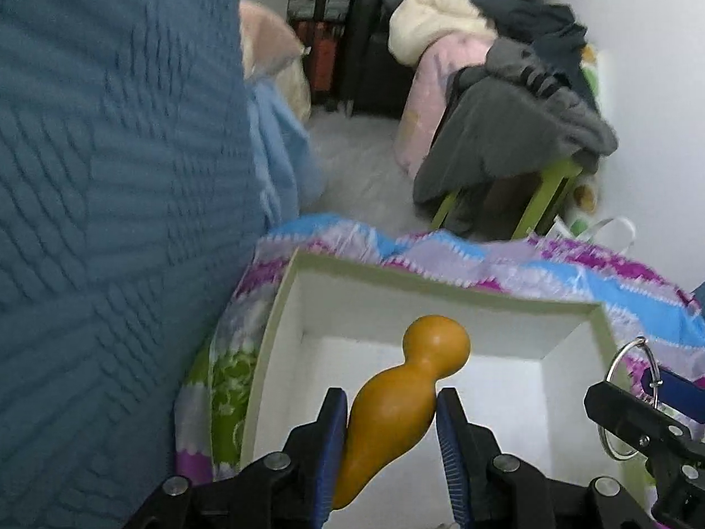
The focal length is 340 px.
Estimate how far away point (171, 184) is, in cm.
13.4
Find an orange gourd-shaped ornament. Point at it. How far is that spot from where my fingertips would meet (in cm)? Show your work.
Where the fingertips would meet: at (389, 399), depth ≈ 13.1 cm
Orange gourd-shaped ornament: at (392, 411), depth ≈ 10.6 cm
Forward = object depth - fingertip depth = 10.6 - 13.1 = -2.5 cm
Right of the fingertips ≈ 0.1 cm
Down from the fingertips ≈ -0.2 cm
Straight-line distance = sqrt(forward^2 + right^2 + down^2) = sqrt((-2.5)^2 + 0.1^2 + (-0.2)^2) = 2.5 cm
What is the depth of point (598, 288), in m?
0.40
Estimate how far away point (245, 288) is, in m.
0.22
